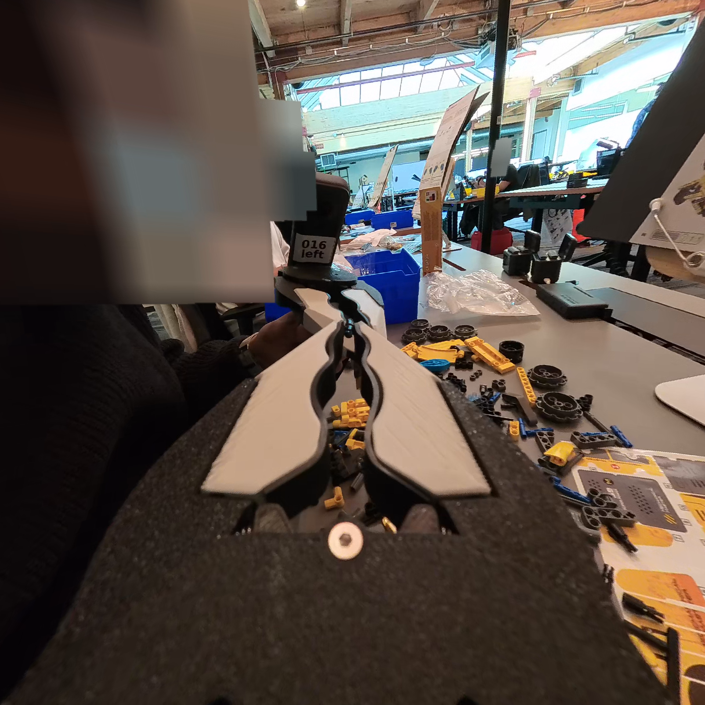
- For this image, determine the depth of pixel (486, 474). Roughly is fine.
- It's roughly 7 centimetres from the lens.
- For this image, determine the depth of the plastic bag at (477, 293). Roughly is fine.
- It's roughly 54 centimetres from the lens.
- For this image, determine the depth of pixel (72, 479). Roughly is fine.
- It's roughly 17 centimetres from the lens.
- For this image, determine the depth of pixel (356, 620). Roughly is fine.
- It's roughly 4 centimetres from the lens.
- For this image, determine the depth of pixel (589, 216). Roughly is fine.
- It's roughly 38 centimetres from the lens.
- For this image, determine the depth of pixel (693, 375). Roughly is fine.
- It's roughly 33 centimetres from the lens.
